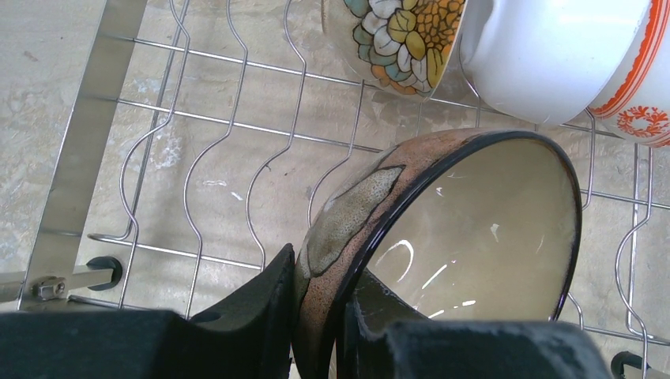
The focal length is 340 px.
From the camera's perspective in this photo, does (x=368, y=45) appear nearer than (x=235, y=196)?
Yes

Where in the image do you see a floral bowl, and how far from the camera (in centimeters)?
(404, 35), 14.4 centimeters

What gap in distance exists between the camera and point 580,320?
24.4cm

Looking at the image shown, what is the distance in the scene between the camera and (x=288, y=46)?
0.874ft

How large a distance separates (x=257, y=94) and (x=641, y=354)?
1.121ft

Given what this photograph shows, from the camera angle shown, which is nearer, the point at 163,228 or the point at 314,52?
the point at 163,228

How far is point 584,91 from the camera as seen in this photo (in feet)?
0.50

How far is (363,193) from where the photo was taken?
0.10m

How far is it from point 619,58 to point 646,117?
5.4 centimetres

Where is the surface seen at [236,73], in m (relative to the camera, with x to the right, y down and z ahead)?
(-0.080, -0.093, 0.262)

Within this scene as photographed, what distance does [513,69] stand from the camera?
162 mm

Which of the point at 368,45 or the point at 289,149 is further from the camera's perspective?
the point at 289,149

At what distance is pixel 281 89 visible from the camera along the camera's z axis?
10.28 inches

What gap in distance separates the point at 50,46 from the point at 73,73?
0.03m

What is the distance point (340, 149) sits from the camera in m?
0.26

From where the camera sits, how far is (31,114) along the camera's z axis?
251 mm

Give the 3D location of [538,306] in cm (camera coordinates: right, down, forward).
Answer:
(9.5, 5.5, 16.1)

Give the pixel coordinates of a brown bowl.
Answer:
[474, 220]

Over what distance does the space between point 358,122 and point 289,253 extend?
0.498 feet
